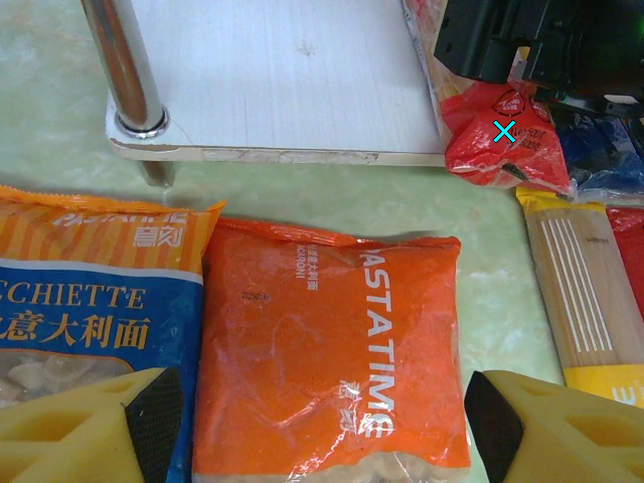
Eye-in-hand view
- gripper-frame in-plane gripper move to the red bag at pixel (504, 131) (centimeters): right by 11 / up by 1
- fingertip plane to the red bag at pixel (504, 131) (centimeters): 18
